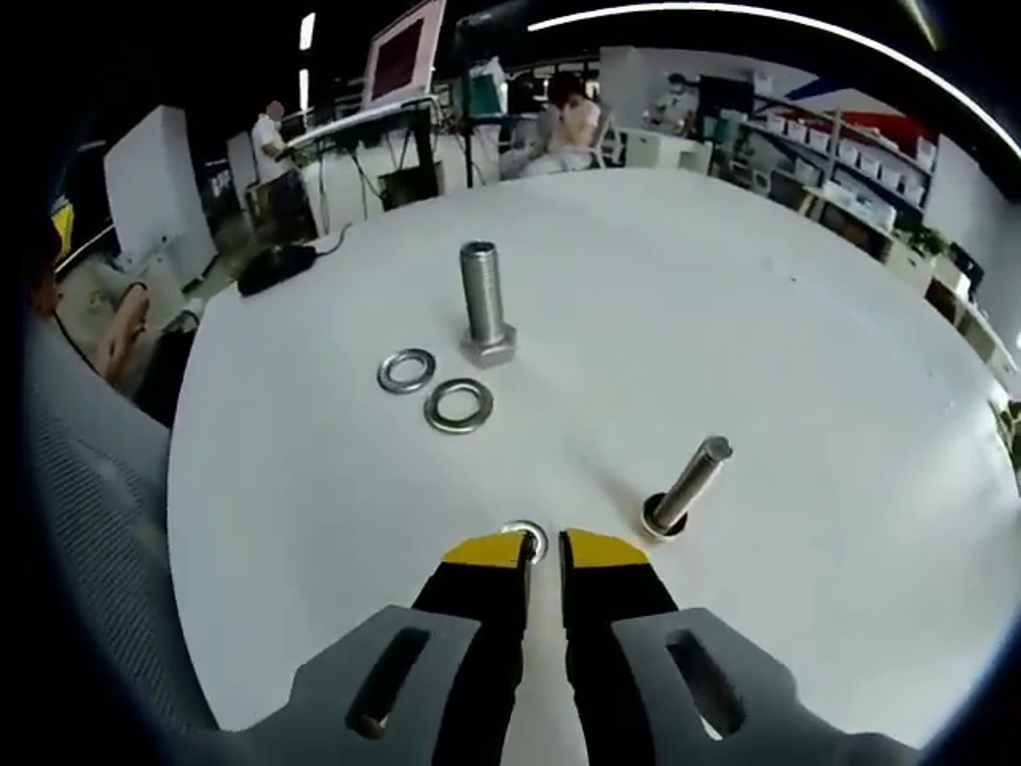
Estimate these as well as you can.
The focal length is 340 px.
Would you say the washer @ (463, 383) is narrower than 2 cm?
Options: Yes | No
No
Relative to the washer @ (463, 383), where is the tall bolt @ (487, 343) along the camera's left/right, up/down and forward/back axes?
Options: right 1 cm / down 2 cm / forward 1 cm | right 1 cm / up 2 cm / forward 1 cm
right 1 cm / up 2 cm / forward 1 cm
